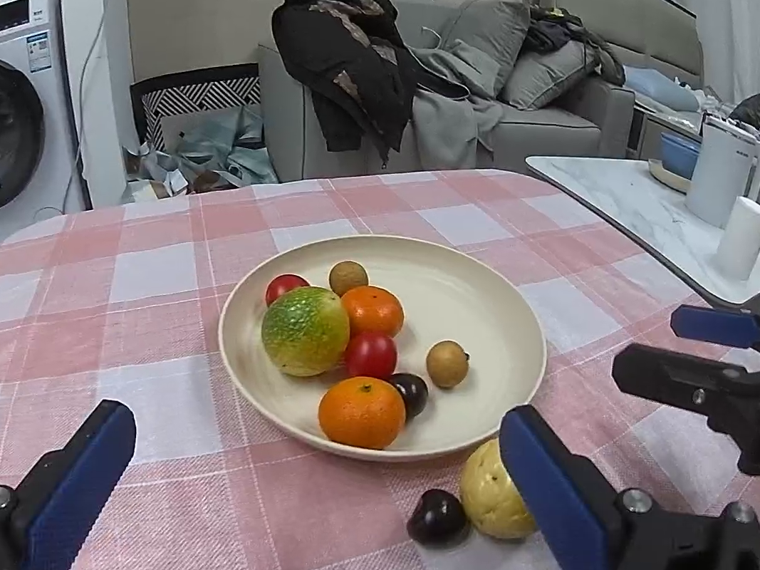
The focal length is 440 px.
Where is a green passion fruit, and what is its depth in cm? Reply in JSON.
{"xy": [305, 332], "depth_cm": 22.1}
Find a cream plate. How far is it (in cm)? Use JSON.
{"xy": [479, 323], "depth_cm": 28.5}
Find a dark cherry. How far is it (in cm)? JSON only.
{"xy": [409, 395], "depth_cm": 21.2}
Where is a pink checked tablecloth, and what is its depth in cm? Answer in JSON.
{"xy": [158, 302], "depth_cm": 31.3}
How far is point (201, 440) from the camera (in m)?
0.214
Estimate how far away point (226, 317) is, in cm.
25.6
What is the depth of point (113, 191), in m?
1.249
